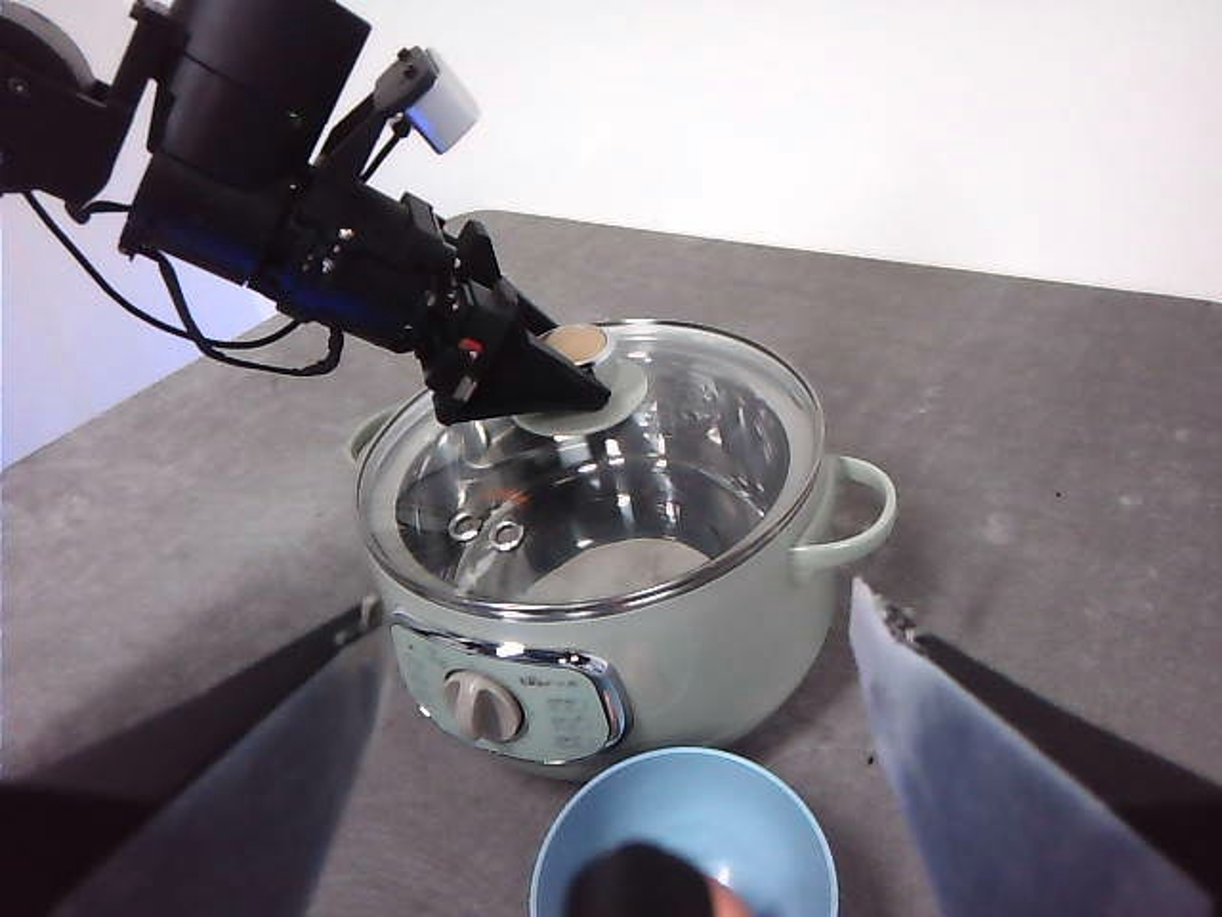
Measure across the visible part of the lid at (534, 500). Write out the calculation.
True span ≈ 22.7 cm
Opposite edges: (379, 562), (811, 392)
Span in pixels = √((811 - 379)² + (562 - 392)²) = 464 px
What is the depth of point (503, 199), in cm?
106.8
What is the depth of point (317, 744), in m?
0.104
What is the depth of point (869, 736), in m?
0.438
